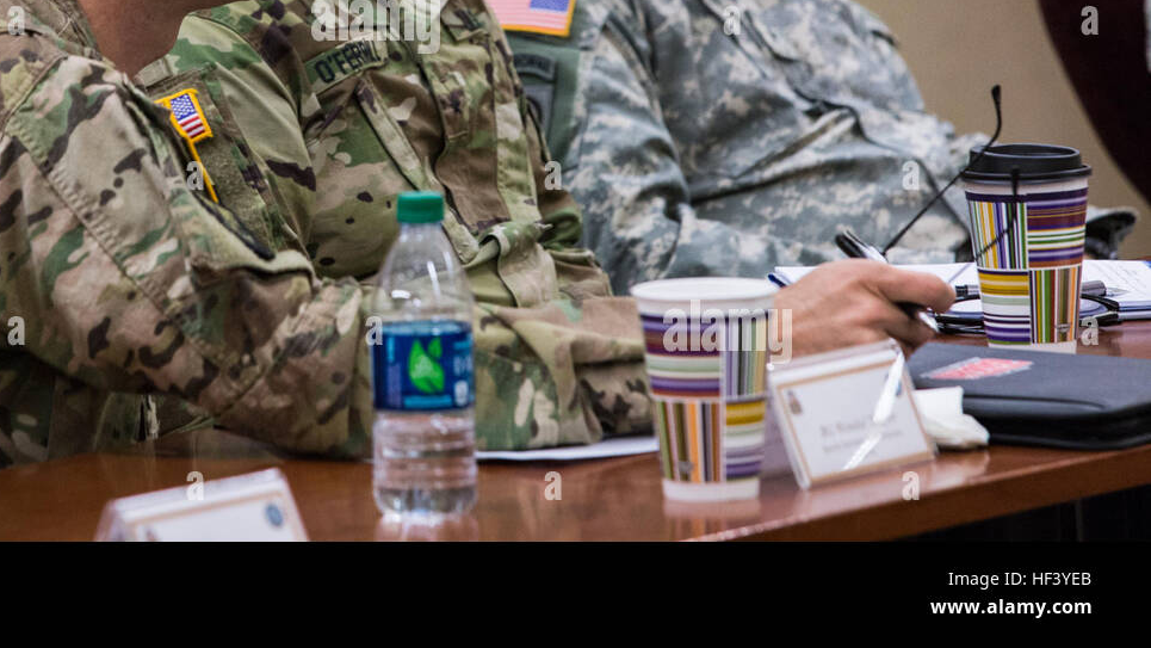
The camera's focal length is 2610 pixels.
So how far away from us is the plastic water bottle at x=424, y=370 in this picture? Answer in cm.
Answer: 159.9 cm
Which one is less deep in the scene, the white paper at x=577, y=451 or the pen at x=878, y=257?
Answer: the white paper
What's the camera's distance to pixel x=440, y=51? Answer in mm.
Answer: 2389 mm
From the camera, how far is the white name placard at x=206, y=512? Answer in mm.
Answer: 1477 mm
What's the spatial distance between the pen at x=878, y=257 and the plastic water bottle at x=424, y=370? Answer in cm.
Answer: 65.9 cm
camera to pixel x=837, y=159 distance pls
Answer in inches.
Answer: 111.4 in
